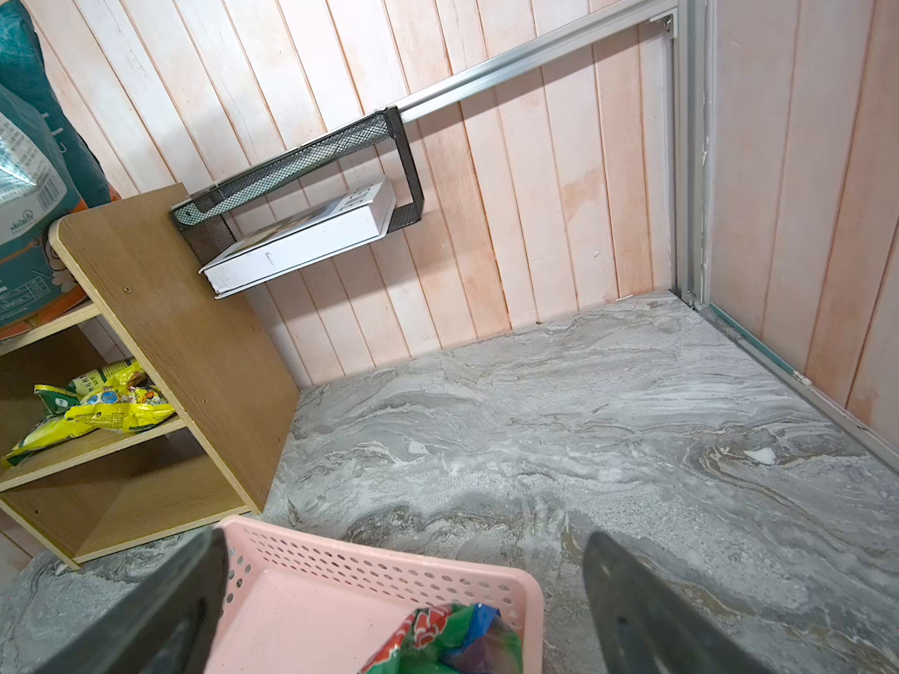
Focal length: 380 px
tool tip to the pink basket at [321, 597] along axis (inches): 7
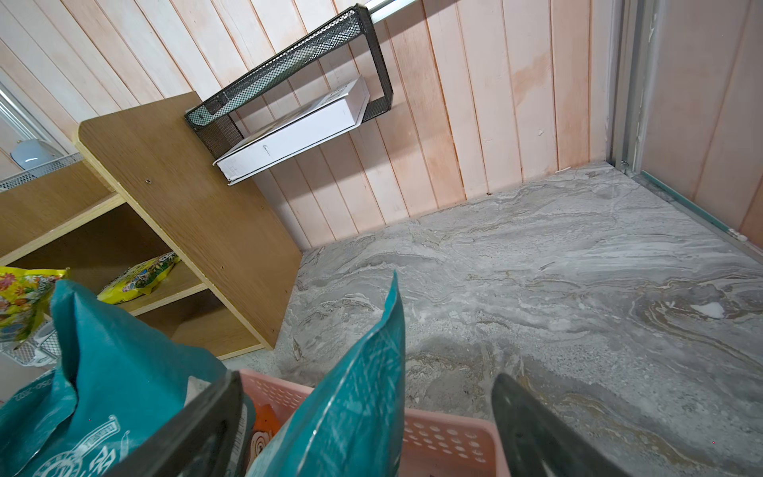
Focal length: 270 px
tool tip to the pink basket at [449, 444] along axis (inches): 3
